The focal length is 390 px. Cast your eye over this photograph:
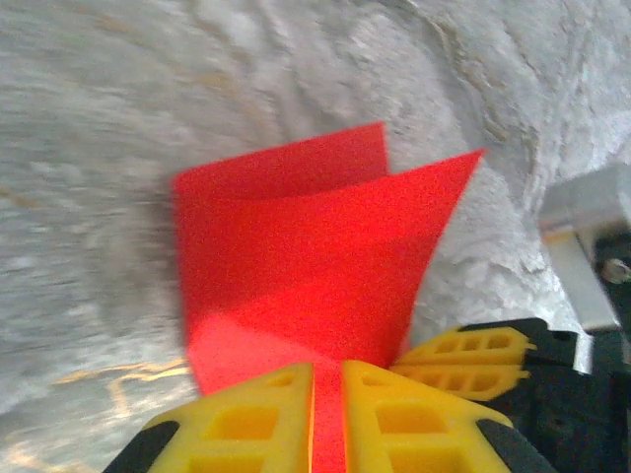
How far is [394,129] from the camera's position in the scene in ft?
0.530

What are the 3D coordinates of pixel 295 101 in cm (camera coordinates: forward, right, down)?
(13.0, -0.8, -4.5)

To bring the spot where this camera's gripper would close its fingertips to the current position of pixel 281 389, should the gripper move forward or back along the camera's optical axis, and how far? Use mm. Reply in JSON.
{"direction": "back", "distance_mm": 19}

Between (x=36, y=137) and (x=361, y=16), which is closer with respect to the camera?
(x=36, y=137)

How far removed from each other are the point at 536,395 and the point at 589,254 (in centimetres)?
5.4

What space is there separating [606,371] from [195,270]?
13.7 cm

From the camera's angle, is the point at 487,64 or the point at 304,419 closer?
the point at 304,419

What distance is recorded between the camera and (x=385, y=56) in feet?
0.499

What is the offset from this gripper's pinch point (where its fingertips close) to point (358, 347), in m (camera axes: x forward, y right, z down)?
(0.073, 0.015, 0.012)

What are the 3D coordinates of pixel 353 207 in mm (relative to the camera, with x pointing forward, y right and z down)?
(147, 13, -11)

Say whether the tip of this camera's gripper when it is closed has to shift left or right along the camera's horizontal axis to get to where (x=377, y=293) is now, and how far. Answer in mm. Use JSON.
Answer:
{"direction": "right", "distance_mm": 23}

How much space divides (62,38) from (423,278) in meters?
0.164

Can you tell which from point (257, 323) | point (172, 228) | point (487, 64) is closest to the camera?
point (172, 228)

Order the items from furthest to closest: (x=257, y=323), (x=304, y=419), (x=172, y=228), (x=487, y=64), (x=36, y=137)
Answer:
(x=487, y=64), (x=257, y=323), (x=172, y=228), (x=36, y=137), (x=304, y=419)

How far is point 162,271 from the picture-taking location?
11.1cm

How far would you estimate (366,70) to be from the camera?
0.482 feet

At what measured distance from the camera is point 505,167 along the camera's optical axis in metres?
0.223

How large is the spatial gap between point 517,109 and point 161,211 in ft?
0.677

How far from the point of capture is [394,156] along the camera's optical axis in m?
0.164

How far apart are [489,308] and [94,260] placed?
0.217 meters

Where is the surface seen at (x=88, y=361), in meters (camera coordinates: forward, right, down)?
(0.102, -0.062, 0.033)

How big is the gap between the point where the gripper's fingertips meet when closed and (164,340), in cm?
5.2

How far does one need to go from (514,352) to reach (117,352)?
138 mm

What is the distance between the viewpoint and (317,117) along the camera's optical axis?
0.447 ft

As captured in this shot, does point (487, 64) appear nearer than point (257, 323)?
No

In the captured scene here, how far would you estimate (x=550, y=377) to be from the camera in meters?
0.130

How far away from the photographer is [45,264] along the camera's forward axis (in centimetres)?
9.3
